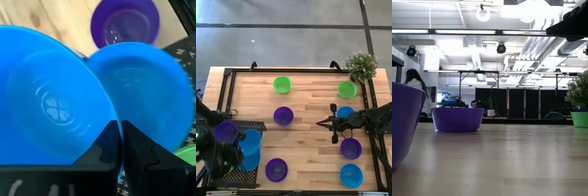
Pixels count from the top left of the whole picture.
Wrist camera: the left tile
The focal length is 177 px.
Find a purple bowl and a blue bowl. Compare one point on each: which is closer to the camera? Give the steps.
Purple bowl: at (124, 23), depth ≈ 34.9 cm
Blue bowl: at (23, 103), depth ≈ 14.9 cm
Compare the depths: 14.9 < 34.9
Answer: blue bowl
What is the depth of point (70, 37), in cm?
37.4
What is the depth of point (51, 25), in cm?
38.2
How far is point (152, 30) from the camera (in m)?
0.306
